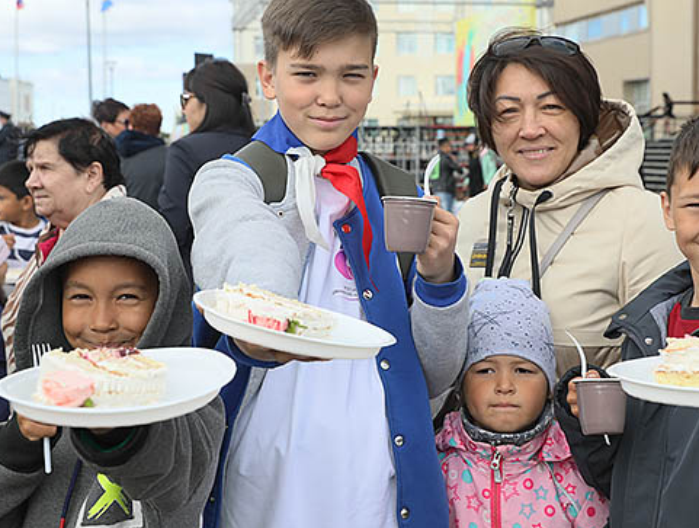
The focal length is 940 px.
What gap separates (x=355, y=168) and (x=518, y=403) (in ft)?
2.76

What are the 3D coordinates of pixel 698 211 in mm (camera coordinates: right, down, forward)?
(889, -133, 2354)

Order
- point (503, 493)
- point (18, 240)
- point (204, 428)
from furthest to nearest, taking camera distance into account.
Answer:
point (18, 240)
point (503, 493)
point (204, 428)

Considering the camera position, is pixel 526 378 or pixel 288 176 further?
pixel 526 378

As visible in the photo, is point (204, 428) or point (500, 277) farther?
point (500, 277)

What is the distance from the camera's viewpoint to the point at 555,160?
110 inches

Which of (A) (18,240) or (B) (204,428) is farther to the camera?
(A) (18,240)

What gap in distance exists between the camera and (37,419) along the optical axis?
1.66m

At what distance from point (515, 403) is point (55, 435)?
1207mm

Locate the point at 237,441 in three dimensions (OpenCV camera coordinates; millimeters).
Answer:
(-261, 415, 2233)

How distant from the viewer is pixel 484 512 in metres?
2.58

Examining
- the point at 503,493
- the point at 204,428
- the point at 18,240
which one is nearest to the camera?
the point at 204,428

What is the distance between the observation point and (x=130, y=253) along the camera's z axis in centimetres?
227

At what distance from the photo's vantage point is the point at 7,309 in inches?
164

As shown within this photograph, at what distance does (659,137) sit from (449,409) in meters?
37.9

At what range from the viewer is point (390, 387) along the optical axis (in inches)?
87.5

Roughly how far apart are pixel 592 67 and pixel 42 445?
1.86 metres

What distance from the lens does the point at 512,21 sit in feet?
103

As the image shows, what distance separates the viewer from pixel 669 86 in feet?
144

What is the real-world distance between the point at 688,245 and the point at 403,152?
2480cm

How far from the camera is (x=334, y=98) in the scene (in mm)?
2194

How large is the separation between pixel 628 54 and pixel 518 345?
156 ft

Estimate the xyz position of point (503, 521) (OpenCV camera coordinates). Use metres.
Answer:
(0.42, 0.70, 2.56)
